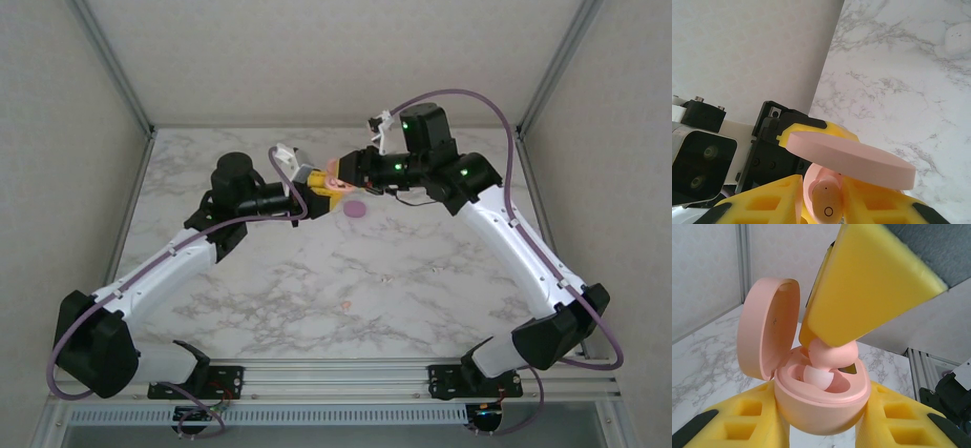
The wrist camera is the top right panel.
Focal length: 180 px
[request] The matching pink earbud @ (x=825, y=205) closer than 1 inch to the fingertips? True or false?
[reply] true
